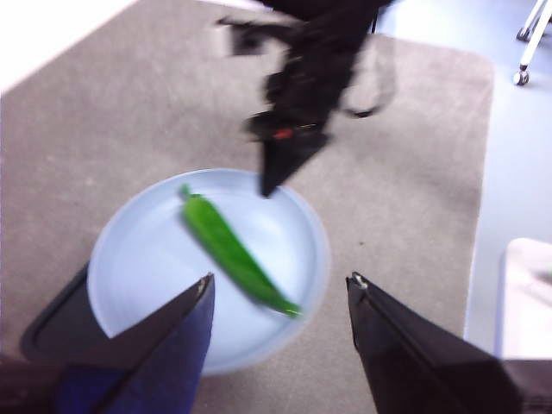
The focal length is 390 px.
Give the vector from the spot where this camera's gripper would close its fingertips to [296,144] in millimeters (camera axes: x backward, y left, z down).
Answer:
(-183, -10, -79)

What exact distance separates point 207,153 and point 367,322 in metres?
0.50

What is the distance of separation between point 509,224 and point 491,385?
5.276 feet

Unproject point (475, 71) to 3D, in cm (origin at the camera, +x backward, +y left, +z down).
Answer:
(-71.8, -35.2, -24.9)

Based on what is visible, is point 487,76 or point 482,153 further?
point 487,76

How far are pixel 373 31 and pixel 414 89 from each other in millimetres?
440

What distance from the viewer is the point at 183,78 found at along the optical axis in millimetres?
703

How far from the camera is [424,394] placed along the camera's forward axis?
81mm

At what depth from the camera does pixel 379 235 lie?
486 millimetres

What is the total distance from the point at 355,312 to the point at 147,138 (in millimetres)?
548

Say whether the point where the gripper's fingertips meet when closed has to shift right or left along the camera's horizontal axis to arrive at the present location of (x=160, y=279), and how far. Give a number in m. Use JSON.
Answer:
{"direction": "left", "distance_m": 0.109}

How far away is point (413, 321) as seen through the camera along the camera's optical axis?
96mm

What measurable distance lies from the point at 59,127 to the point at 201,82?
0.24m

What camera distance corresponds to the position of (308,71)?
28.5 cm

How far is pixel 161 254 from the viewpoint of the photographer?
361 millimetres

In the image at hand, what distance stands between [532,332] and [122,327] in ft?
1.30

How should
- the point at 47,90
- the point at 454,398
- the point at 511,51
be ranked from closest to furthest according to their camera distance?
the point at 454,398, the point at 47,90, the point at 511,51

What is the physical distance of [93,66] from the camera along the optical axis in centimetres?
72.2

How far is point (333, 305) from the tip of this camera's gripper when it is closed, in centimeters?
31.4

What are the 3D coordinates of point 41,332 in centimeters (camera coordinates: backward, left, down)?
(-39.9, 24.4, 12.7)

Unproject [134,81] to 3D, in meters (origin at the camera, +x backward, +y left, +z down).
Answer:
(-0.696, 0.261, -0.223)

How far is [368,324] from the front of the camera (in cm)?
11.0

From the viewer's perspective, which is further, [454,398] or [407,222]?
[407,222]

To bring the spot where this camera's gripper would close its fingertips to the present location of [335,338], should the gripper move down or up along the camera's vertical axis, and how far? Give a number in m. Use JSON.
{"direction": "down", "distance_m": 0.104}

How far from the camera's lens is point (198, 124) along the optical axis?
62.2 cm

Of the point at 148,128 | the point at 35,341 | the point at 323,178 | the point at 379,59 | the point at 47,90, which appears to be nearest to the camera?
the point at 35,341

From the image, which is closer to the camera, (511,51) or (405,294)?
(405,294)
